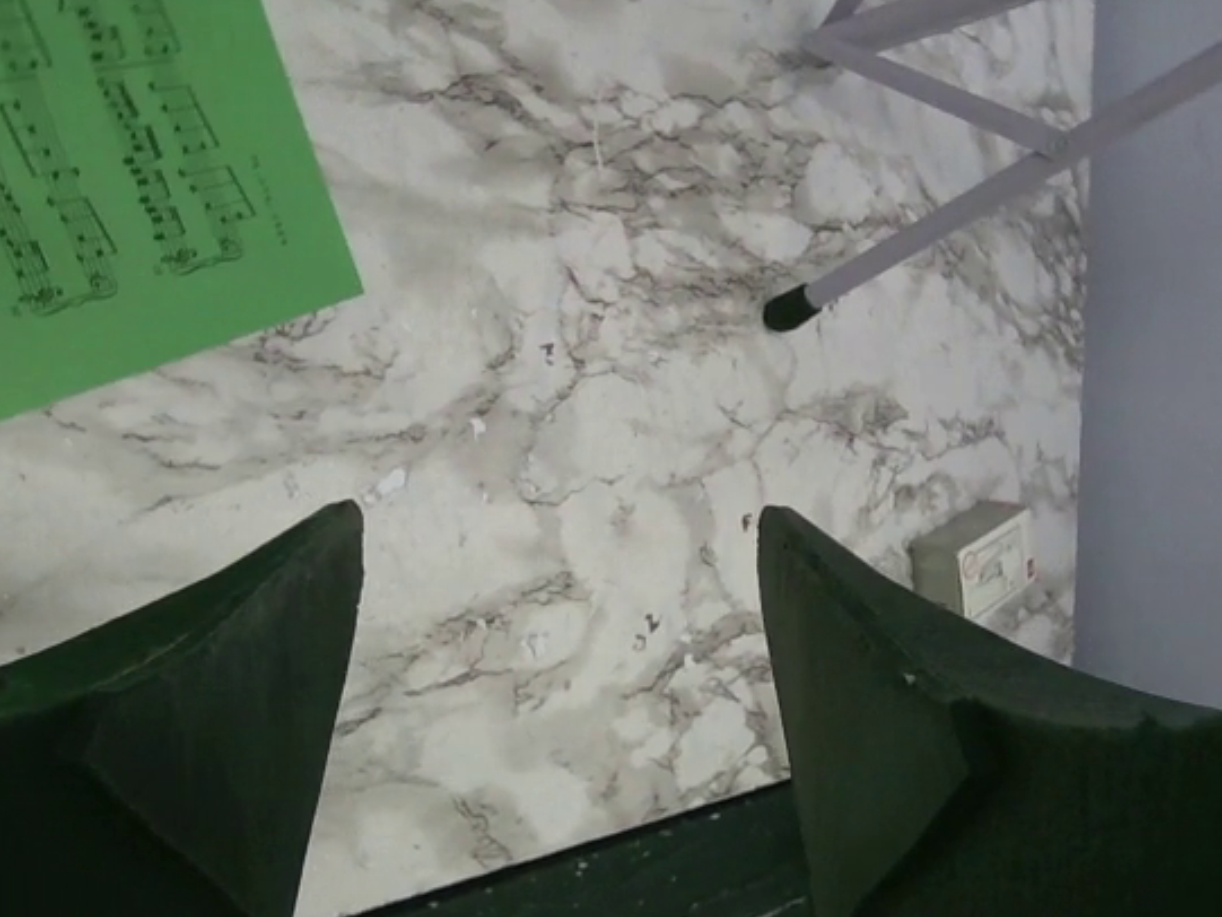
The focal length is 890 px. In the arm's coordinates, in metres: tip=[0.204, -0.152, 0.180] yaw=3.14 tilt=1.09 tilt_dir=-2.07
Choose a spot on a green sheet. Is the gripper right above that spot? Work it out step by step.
Green sheet: at (102, 204)
Spot straight below the gripper: (210, 481)
Gap right in the image ≈ -0.032 m
Gap up in the image ≈ 0.082 m
Image right, in the arm's axes = (cos(yaw), sin(yaw)) = (cos(3.14), sin(3.14)) = (-1.000, 0.002)
Image up, in the arm's axes = (-sin(yaw), cos(yaw)) = (-0.002, -1.000)
Move = gap right × image right + gap up × image up = -0.032 × (-1.000, 0.002) + 0.082 × (-0.002, -1.000) = (0.032, -0.082) m
New position = tip + move = (0.204, -0.152) + (0.032, -0.082) = (0.236, -0.234) m
Length of the move = √(0.032² + (-0.082)²) = 0.088 m
Lined up (within 0.02 m)? 0.088 ≥ 0.02, so no
